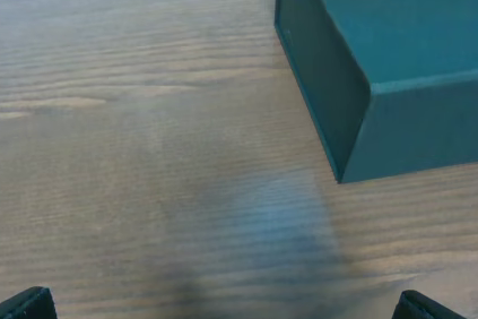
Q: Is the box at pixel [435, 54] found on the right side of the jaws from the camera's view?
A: yes
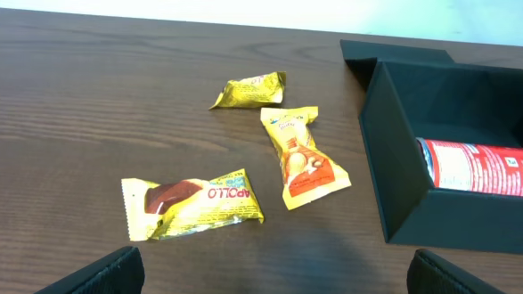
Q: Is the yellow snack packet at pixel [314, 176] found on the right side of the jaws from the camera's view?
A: yes
